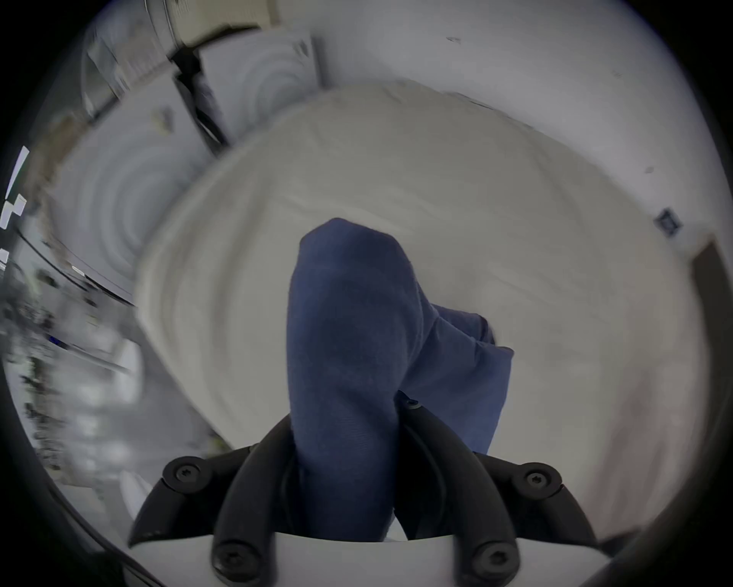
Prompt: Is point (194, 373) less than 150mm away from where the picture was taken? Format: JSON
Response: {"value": false}

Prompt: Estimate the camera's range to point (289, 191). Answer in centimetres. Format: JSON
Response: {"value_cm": 33.2}

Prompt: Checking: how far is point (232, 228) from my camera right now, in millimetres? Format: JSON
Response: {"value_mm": 315}

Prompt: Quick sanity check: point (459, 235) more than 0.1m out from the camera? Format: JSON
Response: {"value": true}

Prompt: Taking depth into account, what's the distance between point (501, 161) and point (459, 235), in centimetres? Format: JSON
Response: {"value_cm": 25.8}

